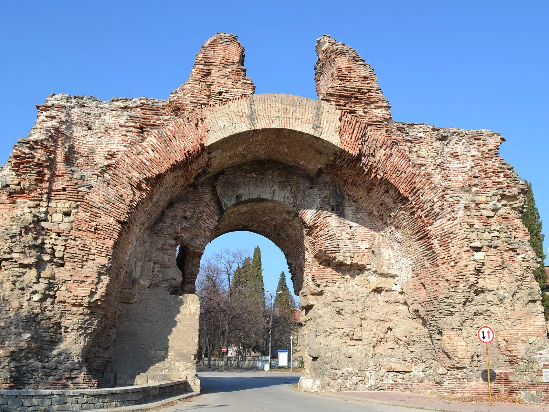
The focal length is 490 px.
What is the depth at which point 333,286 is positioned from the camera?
12.1 m

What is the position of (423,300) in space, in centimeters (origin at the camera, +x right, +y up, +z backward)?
(344, -217, -1113)

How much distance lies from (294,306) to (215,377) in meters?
25.5

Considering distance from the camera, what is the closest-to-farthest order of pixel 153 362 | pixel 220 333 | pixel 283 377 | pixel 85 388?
pixel 85 388 → pixel 153 362 → pixel 283 377 → pixel 220 333

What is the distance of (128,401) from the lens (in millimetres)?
8121

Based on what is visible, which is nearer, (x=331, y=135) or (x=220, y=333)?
(x=331, y=135)

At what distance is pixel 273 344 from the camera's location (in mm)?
42464

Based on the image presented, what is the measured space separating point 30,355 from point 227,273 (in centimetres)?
2497

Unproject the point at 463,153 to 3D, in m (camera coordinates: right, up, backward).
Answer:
(4.55, 1.27, -11.61)

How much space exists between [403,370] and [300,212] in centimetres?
455

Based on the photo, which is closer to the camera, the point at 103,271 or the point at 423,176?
the point at 103,271

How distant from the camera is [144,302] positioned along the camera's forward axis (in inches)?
423

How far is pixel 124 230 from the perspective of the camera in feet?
32.2

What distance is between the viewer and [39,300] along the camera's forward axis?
8.74 m

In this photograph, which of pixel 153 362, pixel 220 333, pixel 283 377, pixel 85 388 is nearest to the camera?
pixel 85 388

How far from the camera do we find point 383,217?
39.7 feet

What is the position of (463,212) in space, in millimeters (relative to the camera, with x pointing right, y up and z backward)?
(4198, -140, -10713)

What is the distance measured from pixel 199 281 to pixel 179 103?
89.2ft

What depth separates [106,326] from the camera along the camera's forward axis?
9844mm

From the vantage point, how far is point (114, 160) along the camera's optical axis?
32.6 ft

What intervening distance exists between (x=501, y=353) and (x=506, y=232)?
263cm

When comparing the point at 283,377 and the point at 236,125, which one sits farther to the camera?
the point at 283,377

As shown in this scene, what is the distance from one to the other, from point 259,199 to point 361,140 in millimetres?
3009
